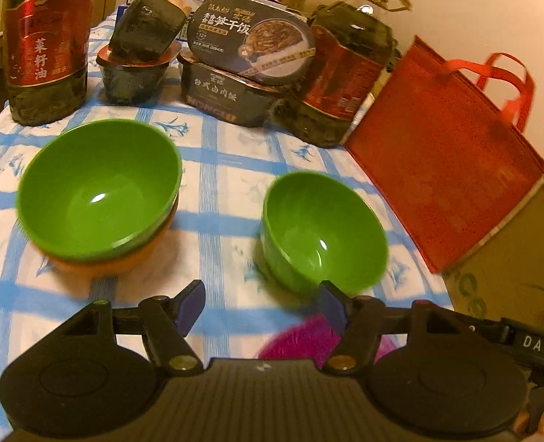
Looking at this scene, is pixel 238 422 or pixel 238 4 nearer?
pixel 238 422

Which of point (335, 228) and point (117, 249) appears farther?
point (335, 228)

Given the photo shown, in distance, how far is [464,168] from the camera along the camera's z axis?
0.336 metres

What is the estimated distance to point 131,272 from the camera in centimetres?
23.5

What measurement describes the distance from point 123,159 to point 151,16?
0.736ft

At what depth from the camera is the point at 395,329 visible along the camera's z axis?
0.290ft

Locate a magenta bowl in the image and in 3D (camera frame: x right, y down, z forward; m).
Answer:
(299, 338), at (0.026, 0.112, 0.240)

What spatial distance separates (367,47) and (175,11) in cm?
30.6

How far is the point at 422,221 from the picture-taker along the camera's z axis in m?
0.421

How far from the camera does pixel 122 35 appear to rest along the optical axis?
10.52 inches

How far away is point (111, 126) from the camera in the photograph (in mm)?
216

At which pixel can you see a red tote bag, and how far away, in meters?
(444, 145), 0.358 meters

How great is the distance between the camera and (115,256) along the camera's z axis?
164 mm

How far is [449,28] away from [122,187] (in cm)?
154.2

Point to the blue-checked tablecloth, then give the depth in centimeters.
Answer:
(226, 177), 35.9 centimeters

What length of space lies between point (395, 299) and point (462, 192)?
199mm

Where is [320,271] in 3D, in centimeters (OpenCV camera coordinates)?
(5.7, 5.9, 30.9)

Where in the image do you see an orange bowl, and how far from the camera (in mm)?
(125, 260), 174 mm

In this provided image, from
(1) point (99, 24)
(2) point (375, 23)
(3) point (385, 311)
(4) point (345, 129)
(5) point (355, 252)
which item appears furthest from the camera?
(1) point (99, 24)

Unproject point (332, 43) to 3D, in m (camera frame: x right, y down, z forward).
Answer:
(0.102, -0.287, 0.364)

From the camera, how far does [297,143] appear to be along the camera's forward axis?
0.480 metres

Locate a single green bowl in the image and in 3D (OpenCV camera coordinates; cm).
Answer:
[324, 231], at (6.6, 1.3, 33.2)

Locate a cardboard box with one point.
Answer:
(516, 250)
